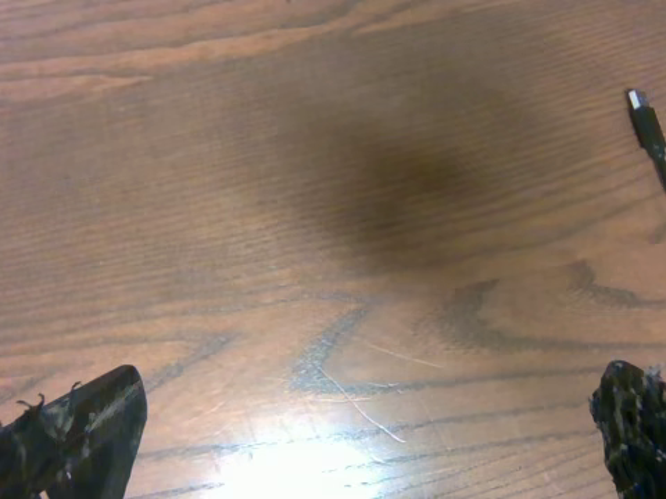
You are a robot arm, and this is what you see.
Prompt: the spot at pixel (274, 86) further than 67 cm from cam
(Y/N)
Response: N

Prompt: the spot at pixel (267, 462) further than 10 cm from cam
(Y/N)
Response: Y

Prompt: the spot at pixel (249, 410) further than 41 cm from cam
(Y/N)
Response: N

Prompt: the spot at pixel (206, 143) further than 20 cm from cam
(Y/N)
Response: Y

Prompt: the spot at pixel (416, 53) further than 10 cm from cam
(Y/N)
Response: Y

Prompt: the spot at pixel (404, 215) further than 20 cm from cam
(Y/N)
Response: Y

